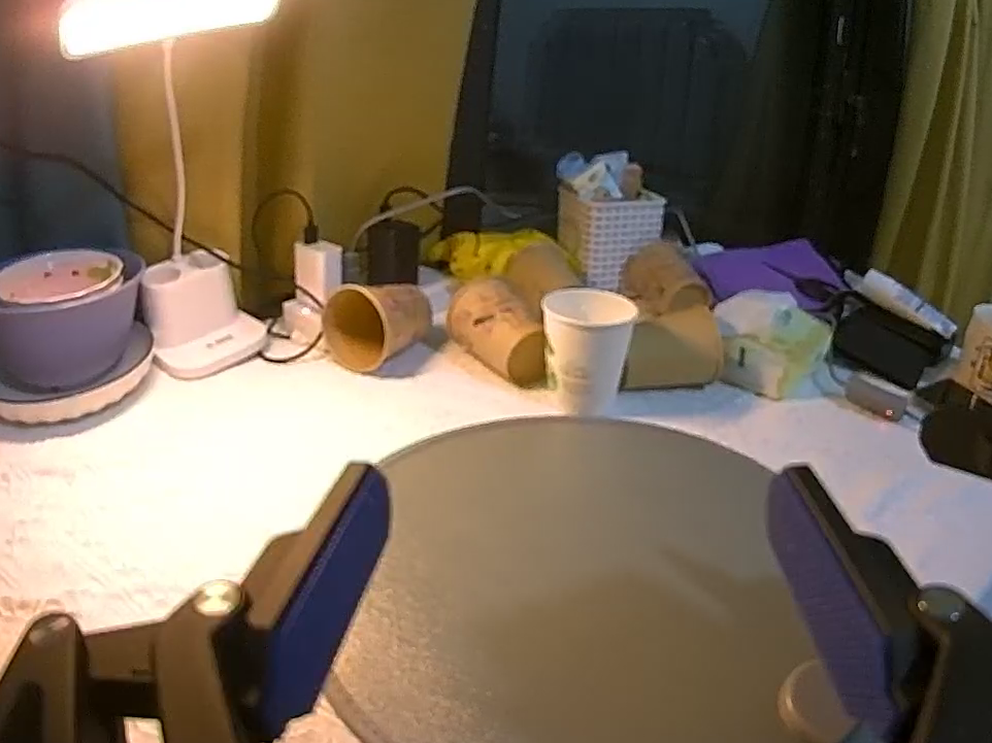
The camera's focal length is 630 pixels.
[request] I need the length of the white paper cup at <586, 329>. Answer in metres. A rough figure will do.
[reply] 0.10
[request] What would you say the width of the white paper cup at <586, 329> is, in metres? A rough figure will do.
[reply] 0.06
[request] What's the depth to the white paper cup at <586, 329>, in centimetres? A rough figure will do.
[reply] 44
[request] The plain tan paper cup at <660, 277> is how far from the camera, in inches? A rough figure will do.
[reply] 26
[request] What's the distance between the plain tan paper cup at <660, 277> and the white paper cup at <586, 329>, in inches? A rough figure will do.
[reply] 9
